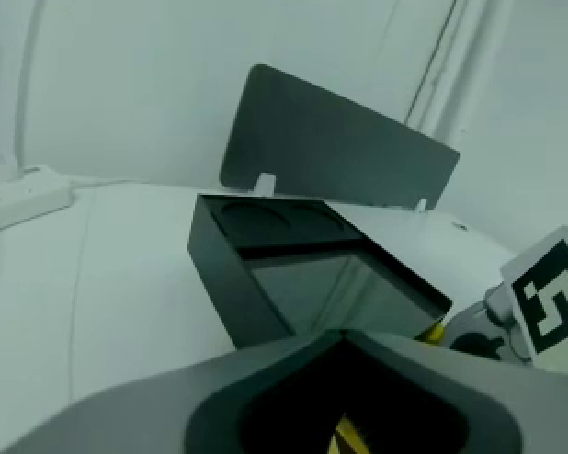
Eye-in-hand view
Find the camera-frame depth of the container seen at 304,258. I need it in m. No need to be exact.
~0.31 m
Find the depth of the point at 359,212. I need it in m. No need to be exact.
~0.69 m
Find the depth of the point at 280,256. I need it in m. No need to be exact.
~0.30 m
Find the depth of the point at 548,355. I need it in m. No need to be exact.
~0.11 m
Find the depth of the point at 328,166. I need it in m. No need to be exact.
~0.61 m
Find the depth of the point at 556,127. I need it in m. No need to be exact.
~0.63 m
